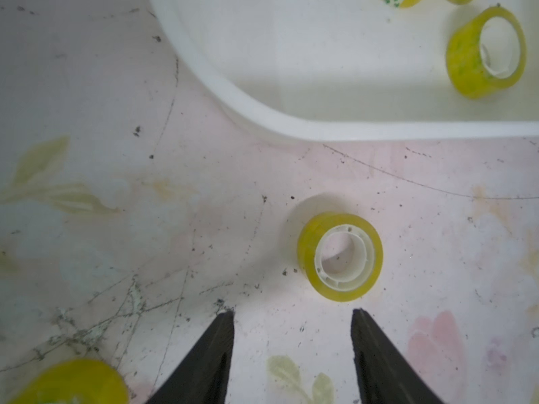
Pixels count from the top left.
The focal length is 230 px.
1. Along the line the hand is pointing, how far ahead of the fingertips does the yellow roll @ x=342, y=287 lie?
0.029 meters
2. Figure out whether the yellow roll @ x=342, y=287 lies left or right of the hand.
right
